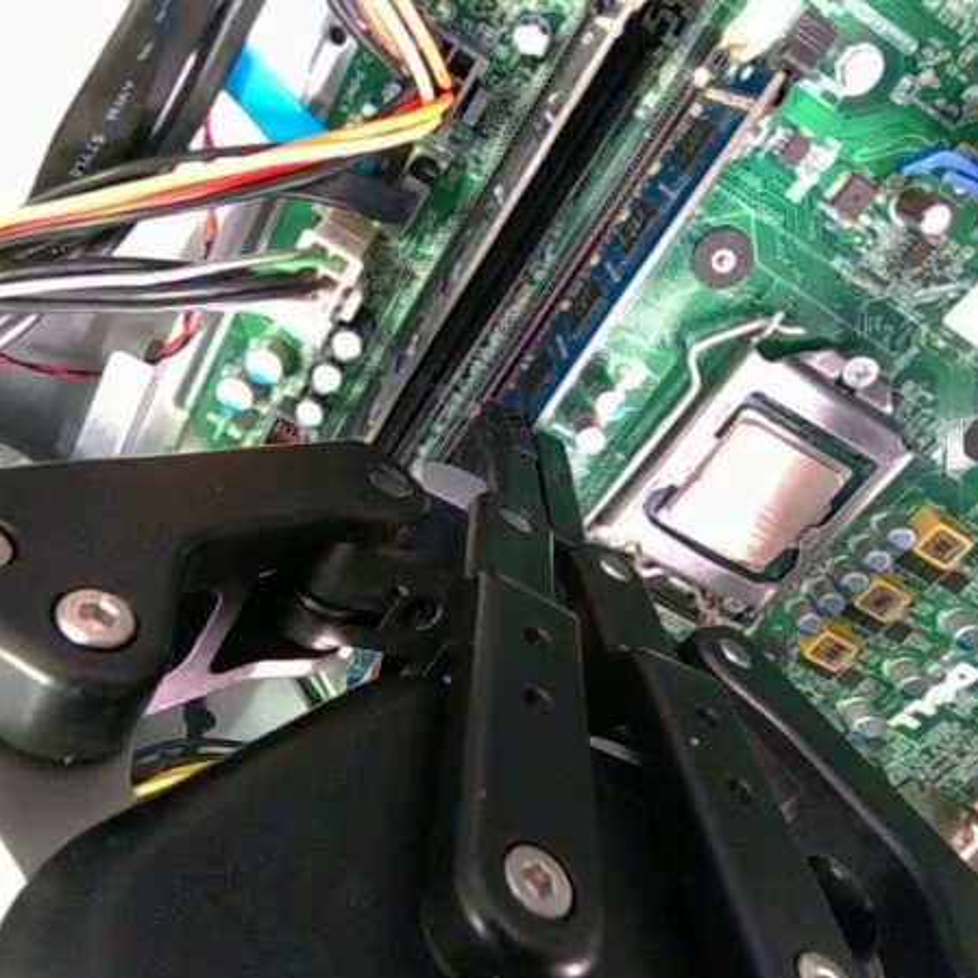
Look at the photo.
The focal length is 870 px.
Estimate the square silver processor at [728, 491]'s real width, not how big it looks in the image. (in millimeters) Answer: 56
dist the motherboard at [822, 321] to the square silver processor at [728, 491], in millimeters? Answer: 41
